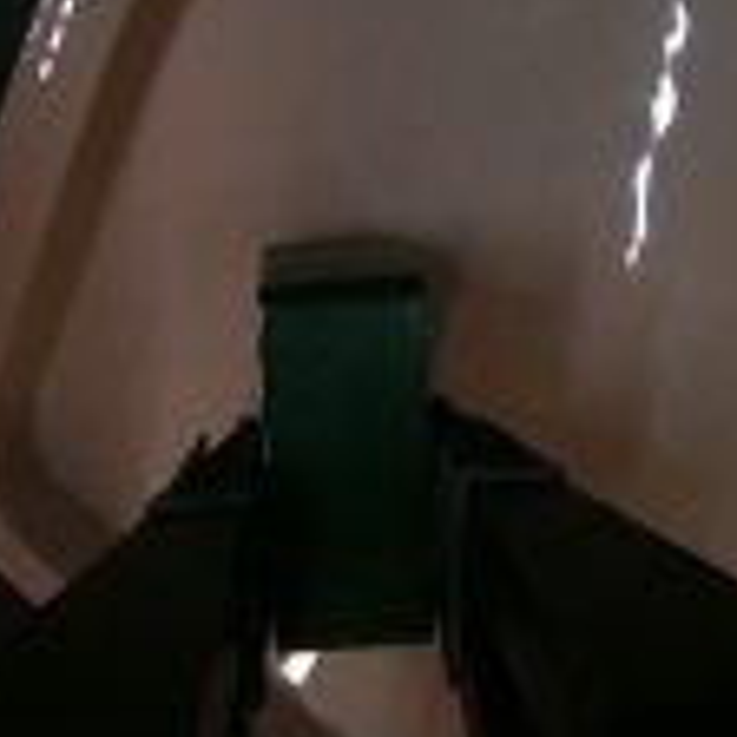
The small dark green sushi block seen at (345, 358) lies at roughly 0.120 m from the camera.
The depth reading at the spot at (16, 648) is 0.084 m.
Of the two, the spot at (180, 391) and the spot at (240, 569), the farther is the spot at (180, 391).
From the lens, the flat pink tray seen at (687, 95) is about 0.160 m away.
